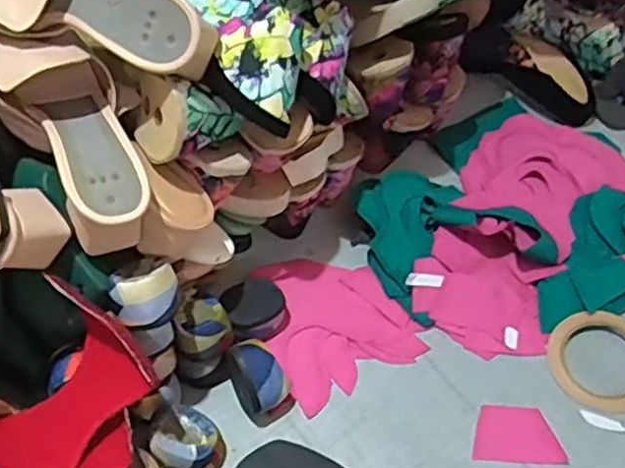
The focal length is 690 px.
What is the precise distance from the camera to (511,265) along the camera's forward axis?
713 mm

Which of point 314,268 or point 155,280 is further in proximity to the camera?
point 314,268

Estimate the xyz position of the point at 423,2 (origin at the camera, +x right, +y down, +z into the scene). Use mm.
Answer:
(95, -198, 621)

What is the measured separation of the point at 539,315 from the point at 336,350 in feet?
0.694

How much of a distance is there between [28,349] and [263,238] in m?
0.277

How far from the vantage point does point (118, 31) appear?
502mm

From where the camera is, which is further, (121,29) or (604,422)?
(604,422)

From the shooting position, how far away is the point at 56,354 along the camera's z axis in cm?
56.5

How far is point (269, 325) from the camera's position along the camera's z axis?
643 millimetres

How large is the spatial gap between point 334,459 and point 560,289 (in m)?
0.300

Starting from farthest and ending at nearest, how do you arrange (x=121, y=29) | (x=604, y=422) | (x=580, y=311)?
1. (x=580, y=311)
2. (x=604, y=422)
3. (x=121, y=29)

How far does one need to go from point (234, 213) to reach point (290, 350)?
0.452 feet

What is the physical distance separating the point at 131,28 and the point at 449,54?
350 millimetres

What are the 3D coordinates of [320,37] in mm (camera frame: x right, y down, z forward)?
(6, -163, 598)

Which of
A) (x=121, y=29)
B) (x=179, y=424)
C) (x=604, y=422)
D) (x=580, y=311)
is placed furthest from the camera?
(x=580, y=311)

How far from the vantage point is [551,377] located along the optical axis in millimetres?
651

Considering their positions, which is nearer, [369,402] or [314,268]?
[369,402]

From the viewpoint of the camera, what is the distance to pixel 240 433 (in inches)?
23.48

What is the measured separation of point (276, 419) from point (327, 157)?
0.253m

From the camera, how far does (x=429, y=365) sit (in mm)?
651

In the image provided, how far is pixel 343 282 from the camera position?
0.705 metres

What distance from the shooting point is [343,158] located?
2.297 ft

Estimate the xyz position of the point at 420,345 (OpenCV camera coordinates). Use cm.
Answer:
(10.4, 10.9, 66.1)
